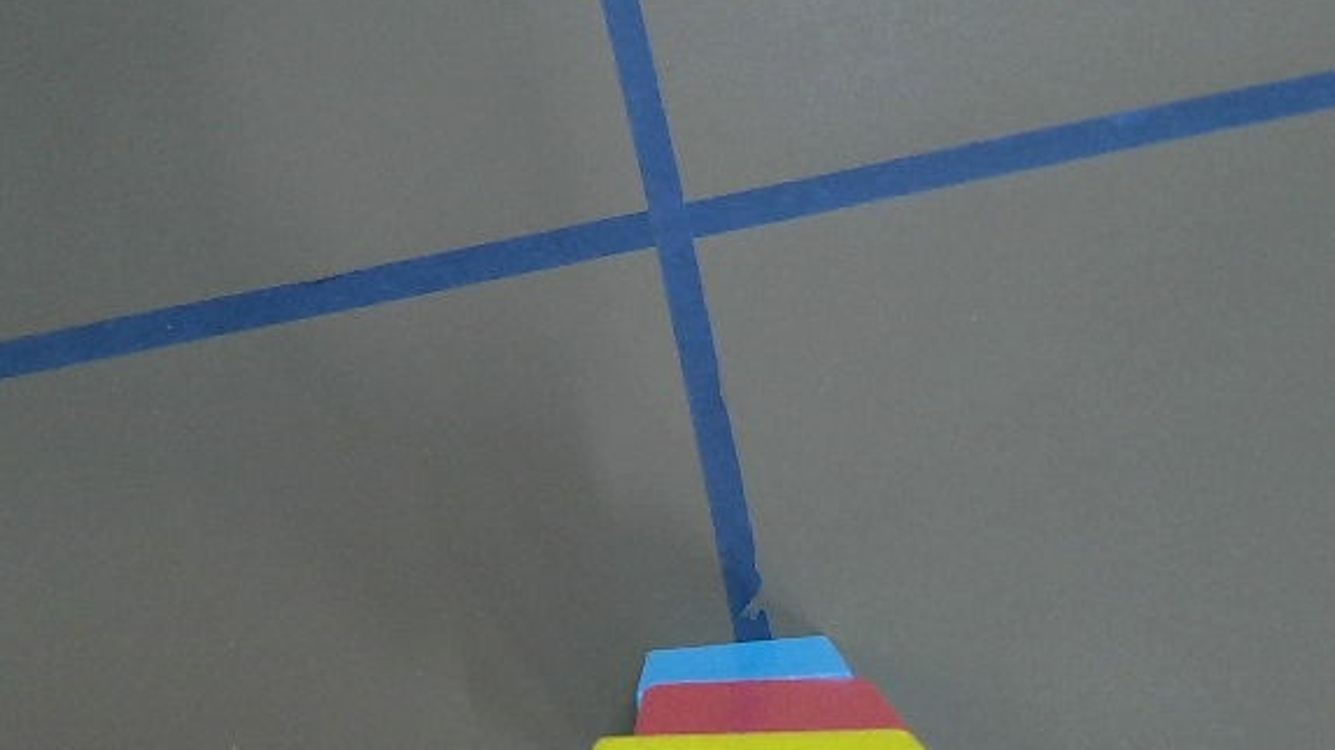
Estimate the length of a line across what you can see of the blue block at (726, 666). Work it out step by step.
Actual size ≈ 4.8 cm
Edges: (641, 677), (838, 653)
Size in the image = sqrt((838 - 641)^2 + (677 - 653)^2) = 198 px
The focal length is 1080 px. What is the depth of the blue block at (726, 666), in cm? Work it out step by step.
Distance = focal length * actual size / size in the image = 1080 * 4.8 / 198 = 26.2 cm
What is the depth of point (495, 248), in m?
0.290
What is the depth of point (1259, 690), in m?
0.287
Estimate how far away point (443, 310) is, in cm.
28.9
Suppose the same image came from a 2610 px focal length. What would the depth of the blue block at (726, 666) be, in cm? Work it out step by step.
Distance = focal length * actual size / size in the image = 2610 * 4.8 / 198 = 63.3 cm
